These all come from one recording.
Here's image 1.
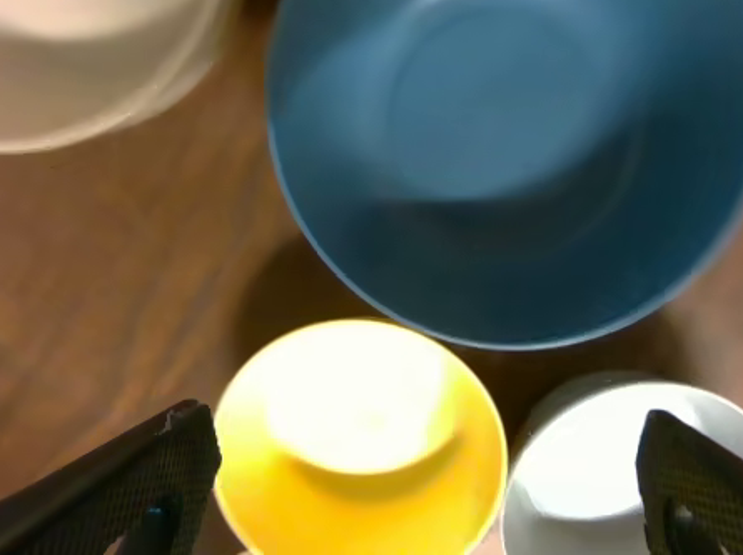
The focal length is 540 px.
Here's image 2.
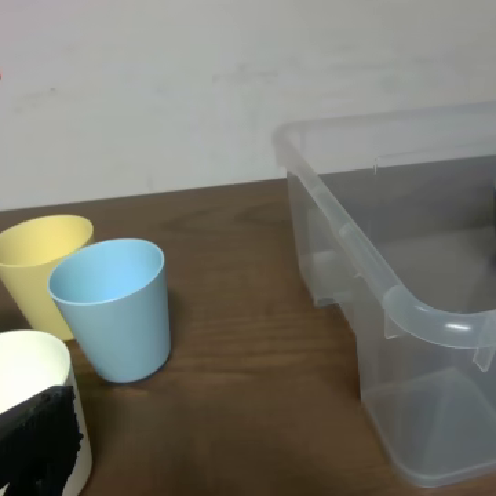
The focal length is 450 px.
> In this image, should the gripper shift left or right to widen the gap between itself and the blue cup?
right
